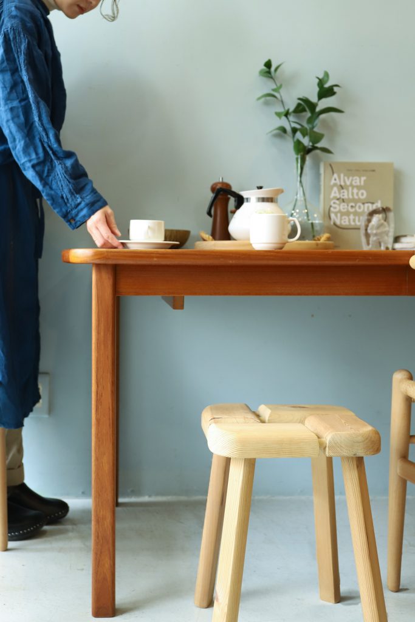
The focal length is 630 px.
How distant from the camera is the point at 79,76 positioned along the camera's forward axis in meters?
1.82

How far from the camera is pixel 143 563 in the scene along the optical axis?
145 cm

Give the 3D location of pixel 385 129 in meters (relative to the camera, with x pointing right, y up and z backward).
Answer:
(0.54, 0.55, -1.90)

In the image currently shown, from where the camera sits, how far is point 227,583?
957mm

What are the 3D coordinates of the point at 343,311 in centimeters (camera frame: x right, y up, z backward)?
(41, 0, -191)

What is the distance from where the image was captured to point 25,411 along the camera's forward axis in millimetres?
1533

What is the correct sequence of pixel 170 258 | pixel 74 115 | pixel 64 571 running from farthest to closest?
1. pixel 74 115
2. pixel 64 571
3. pixel 170 258

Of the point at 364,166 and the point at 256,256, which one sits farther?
the point at 364,166

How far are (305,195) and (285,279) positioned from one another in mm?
711

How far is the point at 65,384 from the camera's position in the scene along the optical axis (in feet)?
6.18

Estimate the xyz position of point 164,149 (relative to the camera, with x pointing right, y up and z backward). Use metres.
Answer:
(-0.13, 0.48, -1.86)

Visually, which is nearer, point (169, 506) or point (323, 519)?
point (323, 519)

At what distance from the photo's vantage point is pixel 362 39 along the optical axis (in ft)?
6.14

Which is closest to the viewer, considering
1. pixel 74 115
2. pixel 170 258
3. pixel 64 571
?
pixel 170 258

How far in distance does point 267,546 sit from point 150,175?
1.08 meters

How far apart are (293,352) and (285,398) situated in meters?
0.14

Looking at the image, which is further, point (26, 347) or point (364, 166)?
point (364, 166)

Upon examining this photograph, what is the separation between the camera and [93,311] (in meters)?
1.20

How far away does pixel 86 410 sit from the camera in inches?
74.5

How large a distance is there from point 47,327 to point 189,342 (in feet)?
1.40

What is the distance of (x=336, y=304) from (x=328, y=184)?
0.36m

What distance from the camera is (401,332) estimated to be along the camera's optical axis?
6.35ft

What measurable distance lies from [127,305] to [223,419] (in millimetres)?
865
